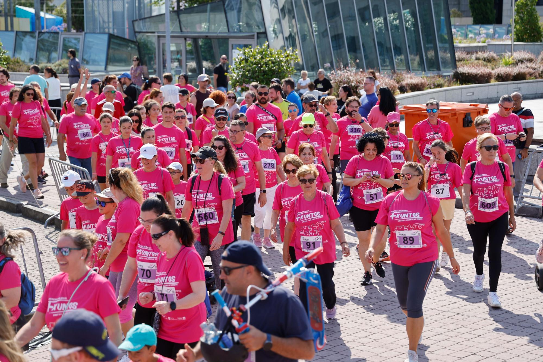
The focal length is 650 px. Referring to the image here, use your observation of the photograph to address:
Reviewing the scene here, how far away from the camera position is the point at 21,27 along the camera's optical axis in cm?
5359

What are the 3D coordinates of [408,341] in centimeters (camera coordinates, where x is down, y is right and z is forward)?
(163, 139, 664)

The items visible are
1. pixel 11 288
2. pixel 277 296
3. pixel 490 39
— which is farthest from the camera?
pixel 490 39

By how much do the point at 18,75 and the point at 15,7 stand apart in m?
26.6

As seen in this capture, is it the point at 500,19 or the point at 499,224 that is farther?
the point at 500,19

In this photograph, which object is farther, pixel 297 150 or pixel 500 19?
pixel 500 19

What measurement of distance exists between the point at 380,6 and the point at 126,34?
18.6 m

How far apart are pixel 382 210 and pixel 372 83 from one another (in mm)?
7029

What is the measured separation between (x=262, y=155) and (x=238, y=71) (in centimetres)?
1043

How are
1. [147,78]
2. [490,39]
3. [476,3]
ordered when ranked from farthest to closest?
[476,3] → [490,39] → [147,78]

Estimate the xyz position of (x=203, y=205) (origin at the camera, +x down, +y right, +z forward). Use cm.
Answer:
(28, -76, 732)

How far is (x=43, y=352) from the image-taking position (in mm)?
6527

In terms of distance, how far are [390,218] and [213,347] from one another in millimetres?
3342

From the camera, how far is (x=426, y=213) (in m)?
6.24

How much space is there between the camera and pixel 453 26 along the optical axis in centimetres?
5994

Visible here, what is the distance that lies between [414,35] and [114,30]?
64.8 ft

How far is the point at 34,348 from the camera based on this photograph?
6656 millimetres

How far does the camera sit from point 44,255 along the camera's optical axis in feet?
32.9

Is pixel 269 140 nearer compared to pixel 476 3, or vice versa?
pixel 269 140

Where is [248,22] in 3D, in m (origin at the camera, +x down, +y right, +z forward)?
(-6.60, -0.97, 27.20)

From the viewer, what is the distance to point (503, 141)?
33.8 ft

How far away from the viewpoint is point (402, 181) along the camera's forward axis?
632 centimetres

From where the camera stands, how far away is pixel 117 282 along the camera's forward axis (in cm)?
643
